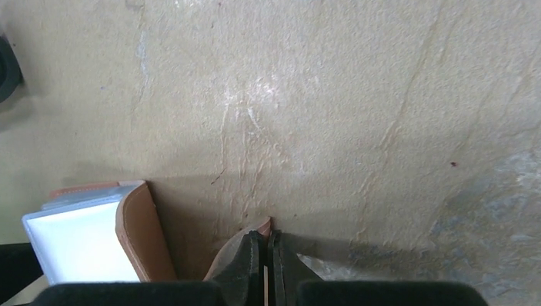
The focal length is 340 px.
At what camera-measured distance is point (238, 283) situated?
8.4 cm

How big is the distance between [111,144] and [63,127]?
0.041 meters

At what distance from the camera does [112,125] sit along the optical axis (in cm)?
18.3

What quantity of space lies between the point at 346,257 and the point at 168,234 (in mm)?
103

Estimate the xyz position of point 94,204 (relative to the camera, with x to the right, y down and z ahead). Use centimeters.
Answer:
(-8.8, 2.5, 16.4)

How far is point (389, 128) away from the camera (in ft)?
0.385

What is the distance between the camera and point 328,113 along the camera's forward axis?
12.6 centimetres

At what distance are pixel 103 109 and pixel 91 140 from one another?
0.079 ft

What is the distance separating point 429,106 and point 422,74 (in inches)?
0.42

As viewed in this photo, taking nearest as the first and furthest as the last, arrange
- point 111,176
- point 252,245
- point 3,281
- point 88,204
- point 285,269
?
point 285,269 → point 252,245 → point 88,204 → point 111,176 → point 3,281

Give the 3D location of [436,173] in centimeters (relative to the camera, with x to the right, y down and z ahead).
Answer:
(5.7, 0.7, 11.4)

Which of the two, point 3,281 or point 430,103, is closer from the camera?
point 430,103

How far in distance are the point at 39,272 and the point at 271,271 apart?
0.739ft

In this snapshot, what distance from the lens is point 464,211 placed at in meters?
0.113

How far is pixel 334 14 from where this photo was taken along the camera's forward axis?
0.380ft

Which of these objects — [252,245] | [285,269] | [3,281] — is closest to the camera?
[285,269]

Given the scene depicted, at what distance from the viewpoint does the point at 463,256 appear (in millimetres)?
117

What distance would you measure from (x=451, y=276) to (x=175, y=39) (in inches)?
5.79

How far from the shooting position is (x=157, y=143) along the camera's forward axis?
17.1 centimetres

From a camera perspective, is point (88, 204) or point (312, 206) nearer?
point (312, 206)

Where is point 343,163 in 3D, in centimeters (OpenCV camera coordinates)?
(2.8, 0.4, 12.8)

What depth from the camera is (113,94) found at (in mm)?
176

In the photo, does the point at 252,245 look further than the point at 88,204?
No
